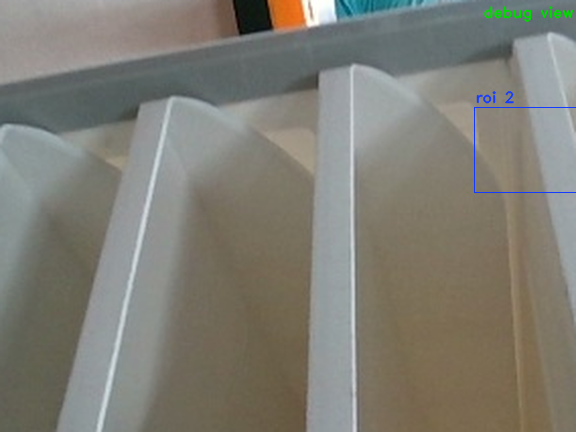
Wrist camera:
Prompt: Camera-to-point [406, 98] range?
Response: ~27.2 centimetres

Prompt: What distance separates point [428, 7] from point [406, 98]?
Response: ~3.1 centimetres

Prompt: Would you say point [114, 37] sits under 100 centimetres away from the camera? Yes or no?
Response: yes

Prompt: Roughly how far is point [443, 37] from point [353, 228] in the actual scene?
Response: ~8.1 centimetres

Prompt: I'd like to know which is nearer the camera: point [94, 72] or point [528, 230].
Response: point [528, 230]

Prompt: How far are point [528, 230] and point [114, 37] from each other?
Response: ~30.2 centimetres

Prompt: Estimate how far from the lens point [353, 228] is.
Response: ~23.1 centimetres

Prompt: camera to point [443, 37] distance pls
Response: ~26.7 centimetres

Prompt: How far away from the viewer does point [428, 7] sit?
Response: ~26.7 centimetres

